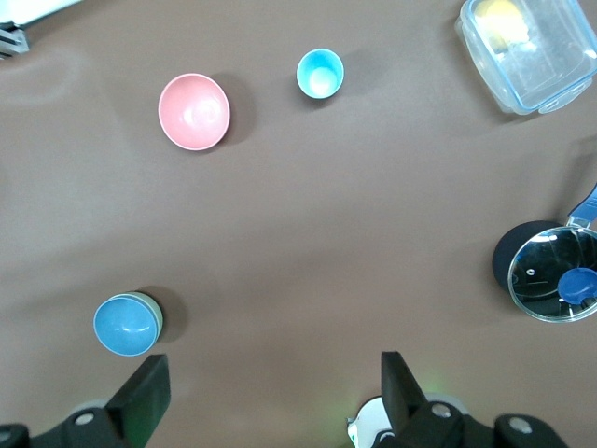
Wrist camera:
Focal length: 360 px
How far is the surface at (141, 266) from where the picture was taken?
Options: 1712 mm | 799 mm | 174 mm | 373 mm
799 mm
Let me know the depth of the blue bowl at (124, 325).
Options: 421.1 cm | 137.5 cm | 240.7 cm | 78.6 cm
78.6 cm
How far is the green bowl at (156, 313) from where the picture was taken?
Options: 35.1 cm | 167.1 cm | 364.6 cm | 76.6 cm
76.6 cm
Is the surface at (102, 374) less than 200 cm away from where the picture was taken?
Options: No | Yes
Yes
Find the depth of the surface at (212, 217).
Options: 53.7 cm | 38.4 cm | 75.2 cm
75.2 cm
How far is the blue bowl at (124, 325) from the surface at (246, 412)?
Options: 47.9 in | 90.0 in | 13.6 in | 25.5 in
13.6 in
